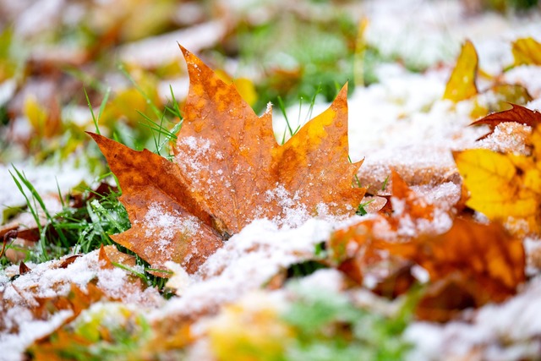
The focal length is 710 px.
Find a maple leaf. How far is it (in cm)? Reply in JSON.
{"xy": [230, 173], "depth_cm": 39.1}
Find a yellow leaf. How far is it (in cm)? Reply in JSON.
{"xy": [463, 75], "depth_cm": 51.3}
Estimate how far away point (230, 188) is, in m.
0.390
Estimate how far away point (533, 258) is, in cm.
31.4
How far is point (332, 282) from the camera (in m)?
0.305
